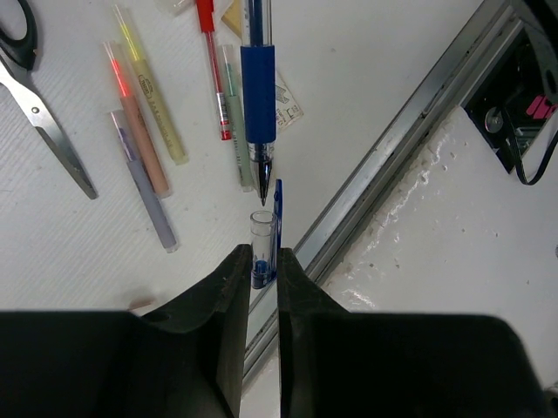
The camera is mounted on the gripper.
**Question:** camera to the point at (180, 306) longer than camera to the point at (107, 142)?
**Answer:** no

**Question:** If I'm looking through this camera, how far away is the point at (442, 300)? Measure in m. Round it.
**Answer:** about 0.43 m

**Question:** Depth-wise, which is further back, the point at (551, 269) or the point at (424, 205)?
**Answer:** the point at (551, 269)

